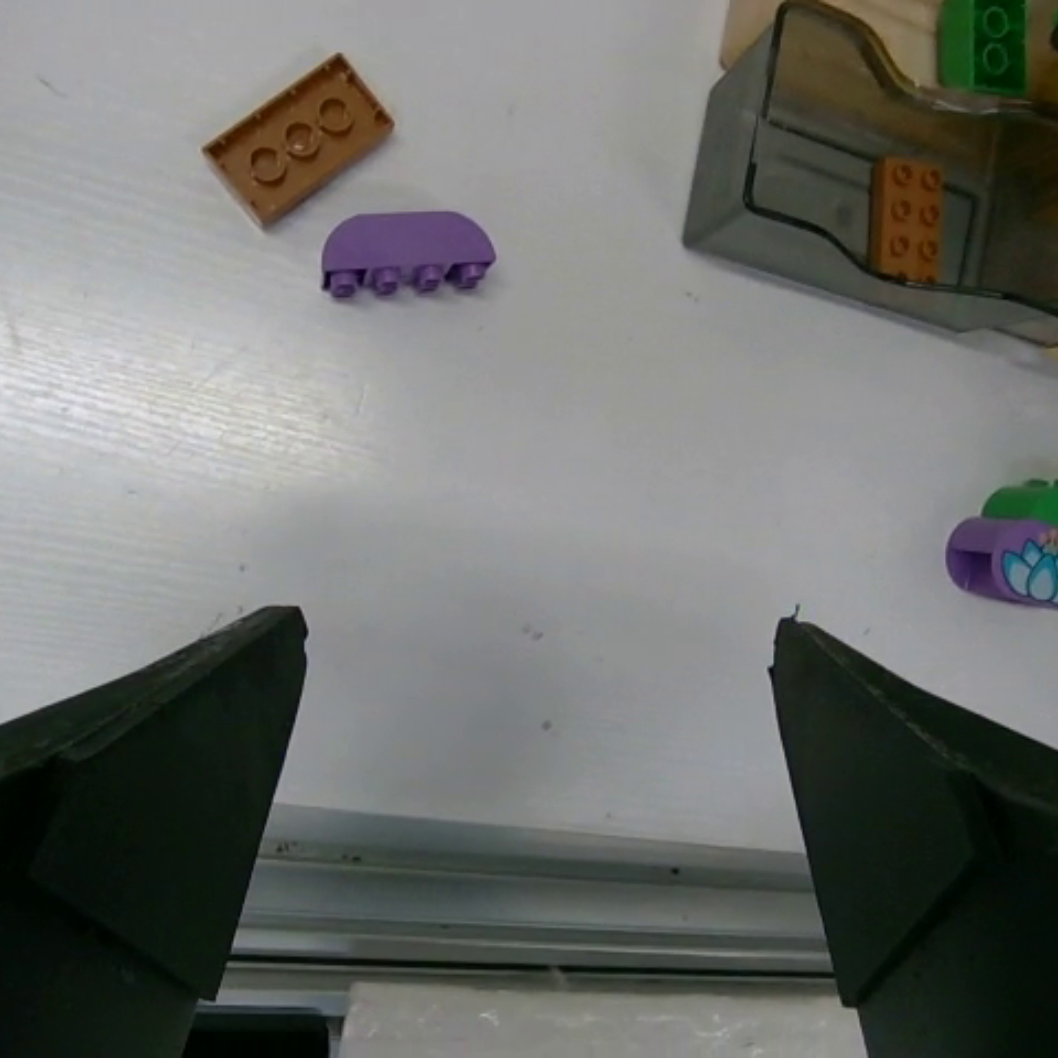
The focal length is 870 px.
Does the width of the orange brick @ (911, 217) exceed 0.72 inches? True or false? true
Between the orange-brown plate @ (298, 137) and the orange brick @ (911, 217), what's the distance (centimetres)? 26.6 centimetres
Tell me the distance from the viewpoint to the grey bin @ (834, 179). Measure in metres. 0.393 metres
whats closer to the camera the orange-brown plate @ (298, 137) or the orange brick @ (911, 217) the orange-brown plate
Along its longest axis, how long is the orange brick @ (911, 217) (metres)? 0.054 metres
